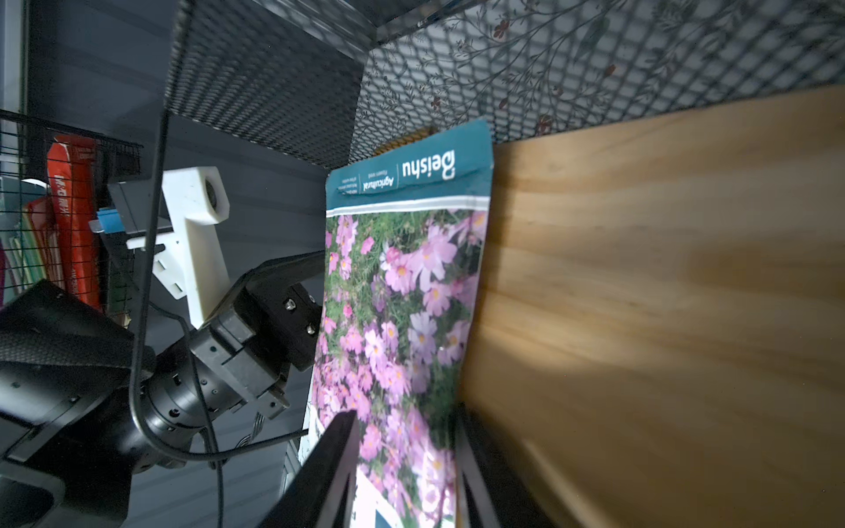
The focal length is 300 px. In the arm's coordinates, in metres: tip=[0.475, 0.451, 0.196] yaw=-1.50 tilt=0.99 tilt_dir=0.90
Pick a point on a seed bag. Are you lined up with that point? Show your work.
Seed bag: at (401, 298)
Going straight down, the gripper lands at: (412, 427)
Offset right in the picture ≈ -0.005 m
Offset up in the picture ≈ 0.038 m
Picture right, in the arm's axes = (cos(yaw), sin(yaw)) = (cos(-1.50), sin(-1.50)) = (0.071, -0.997)
Picture up, in the arm's axes = (-sin(yaw), cos(yaw)) = (0.997, 0.071)
Move = offset right × picture right + offset up × picture up = -0.005 × (0.071, -0.997) + 0.038 × (0.997, 0.071) = (0.038, 0.008) m
New position = tip + move = (0.475, 0.451) + (0.038, 0.008) = (0.513, 0.459) m
Length of the move = √(0.038² + 0.008²) = 0.039 m
Lined up (within 0.02 m)? 0.039 ≥ 0.02, so no
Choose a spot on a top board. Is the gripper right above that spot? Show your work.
Top board: at (641, 298)
Going straight down, the gripper lands at: (412, 427)
Offset right in the picture ≈ 0.060 m
Offset up in the picture ≈ 0.039 m
Picture right, in the arm's axes = (cos(yaw), sin(yaw)) = (cos(-1.50), sin(-1.50)) = (0.071, -0.997)
Picture up, in the arm's axes = (-sin(yaw), cos(yaw)) = (0.997, 0.071)
Move = offset right × picture right + offset up × picture up = 0.060 × (0.071, -0.997) + 0.039 × (0.997, 0.071) = (0.043, -0.057) m
New position = tip + move = (0.475, 0.451) + (0.043, -0.057) = (0.518, 0.394) m
Length of the move = √(0.043² + (-0.057)²) = 0.071 m
Lined up (within 0.02 m)? 0.071 ≥ 0.02, so no
